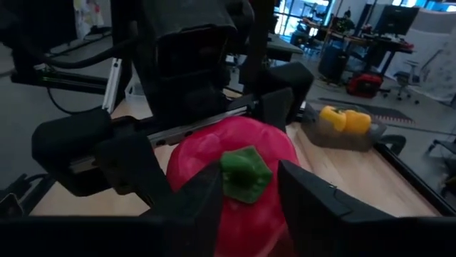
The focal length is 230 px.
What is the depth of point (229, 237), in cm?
10.2
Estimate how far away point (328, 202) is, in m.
0.066
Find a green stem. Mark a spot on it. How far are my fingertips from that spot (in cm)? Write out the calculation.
Where the fingertips would meet: at (252, 169), depth ≈ 10.9 cm
Green stem: at (244, 173), depth ≈ 10.2 cm
Forward = object depth − fingertip depth = 10.2 − 10.9 = -0.7 cm
Right of the fingertips ≈ -0.4 cm
Down from the fingertips ≈ 0.1 cm
Distance = √(forward² + right² + down²) = √((-0.7)² + (-0.4)² + 0.1²) = 0.8 cm
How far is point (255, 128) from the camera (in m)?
0.121
